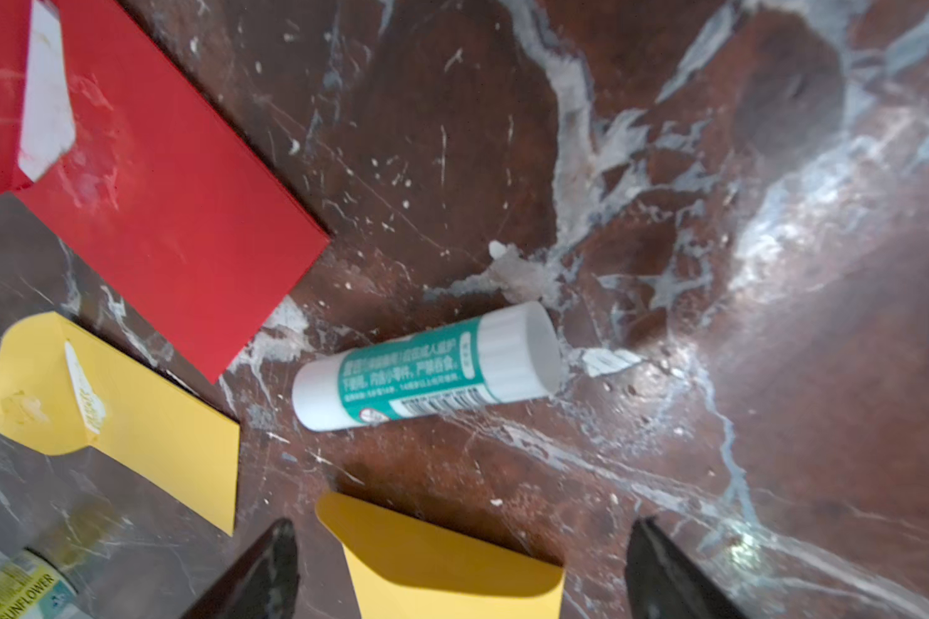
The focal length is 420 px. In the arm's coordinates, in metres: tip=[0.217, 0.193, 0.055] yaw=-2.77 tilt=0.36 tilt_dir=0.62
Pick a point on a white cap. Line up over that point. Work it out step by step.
White cap: at (514, 339)
Where the gripper would land: (517, 380)
Gap right in the image ≈ 0.001 m
Gap up in the image ≈ 0.028 m
Image right, in the arm's axes = (cos(yaw), sin(yaw)) = (cos(-2.77), sin(-2.77)) = (-0.932, -0.363)
Image up, in the arm's axes = (-sin(yaw), cos(yaw)) = (0.363, -0.932)
Move = gap right × image right + gap up × image up = 0.001 × (-0.932, -0.363) + 0.028 × (0.363, -0.932) = (0.009, -0.026) m
New position = tip + move = (0.217, 0.193) + (0.009, -0.026) = (0.226, 0.167) m
Length of the move = √(0.009² + (-0.026)²) = 0.028 m
Lined up before the move (within 0.02 m)? 0.028 ≥ 0.02, so no
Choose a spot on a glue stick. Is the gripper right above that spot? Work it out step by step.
Glue stick: at (477, 363)
Where the gripper would land: (517, 380)
Gap right in the image ≈ -0.007 m
Gap up in the image ≈ 0.021 m
Image right, in the arm's axes = (cos(yaw), sin(yaw)) = (cos(-2.77), sin(-2.77)) = (-0.932, -0.363)
Image up, in the arm's axes = (-sin(yaw), cos(yaw)) = (0.363, -0.932)
Move = gap right × image right + gap up × image up = -0.007 × (-0.932, -0.363) + 0.021 × (0.363, -0.932) = (0.014, -0.017) m
New position = tip + move = (0.217, 0.193) + (0.014, -0.017) = (0.231, 0.176) m
Length of the move = √(0.014² + (-0.017)²) = 0.022 m
Lined up (within 0.02 m)? 0.022 ≥ 0.02, so no
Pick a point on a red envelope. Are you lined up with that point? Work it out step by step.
Red envelope: at (163, 201)
Where the gripper would land: (517, 380)
Gap right in the image ≈ -0.128 m
Gap up in the image ≈ 0.040 m
Image right, in the arm's axes = (cos(yaw), sin(yaw)) = (cos(-2.77), sin(-2.77)) = (-0.932, -0.363)
Image up, in the arm's axes = (-sin(yaw), cos(yaw)) = (0.363, -0.932)
Move = gap right × image right + gap up × image up = -0.128 × (-0.932, -0.363) + 0.040 × (0.363, -0.932) = (0.134, 0.009) m
New position = tip + move = (0.217, 0.193) + (0.134, 0.009) = (0.351, 0.202) m
Length of the move = √(0.134² + 0.009²) = 0.134 m
Lined up (within 0.02 m)? 0.134 ≥ 0.02, so no
